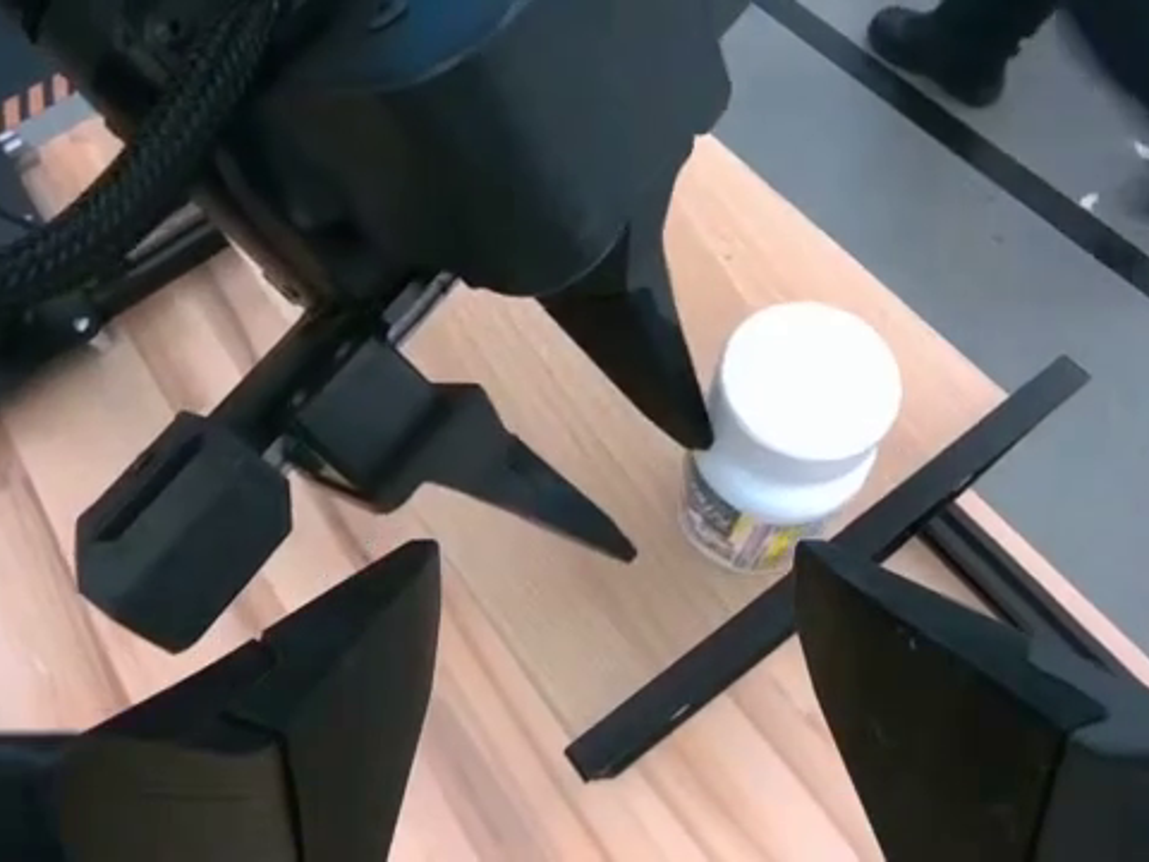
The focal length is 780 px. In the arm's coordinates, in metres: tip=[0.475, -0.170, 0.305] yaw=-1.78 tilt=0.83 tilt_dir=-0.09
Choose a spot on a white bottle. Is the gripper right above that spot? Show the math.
White bottle: pixel (805, 398)
Where the gripper would land: (647, 695)
Error right in the picture ≈ 0.042 m
Error up in the picture ≈ 0.060 m
Picture right, in the arm's axes = (cos(yaw), sin(yaw)) = (cos(-1.78), sin(-1.78)) = (-0.208, -0.978)
Picture up, in the arm's axes = (-sin(yaw), cos(yaw)) = (0.978, -0.208)
Move = error right × picture right + error up × picture up = 0.042 × (-0.208, -0.978) + 0.060 × (0.978, -0.208) = (0.050, -0.054) m
Target = tip + move = (0.475, -0.170) + (0.050, -0.054) = (0.525, -0.224) m
Distance to move = √(0.050² + (-0.054)²) = 0.074 m
Lined up (within 0.02 m)? 0.074 ≥ 0.02, so no
